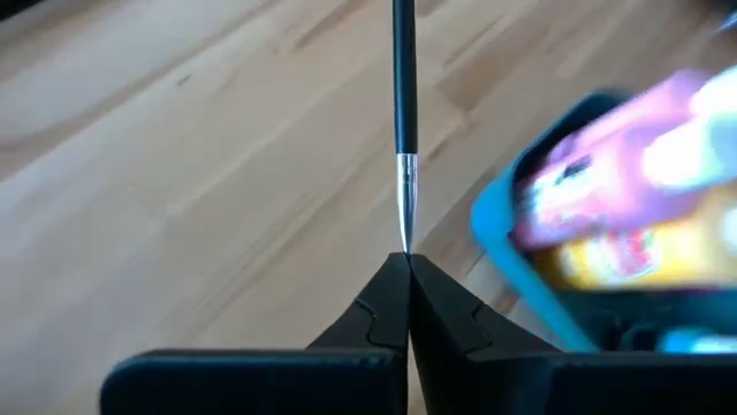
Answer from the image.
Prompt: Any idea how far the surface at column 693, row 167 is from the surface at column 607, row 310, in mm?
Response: Around 188 millimeters.

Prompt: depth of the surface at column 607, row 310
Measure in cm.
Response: About 29.9 centimeters from the camera.

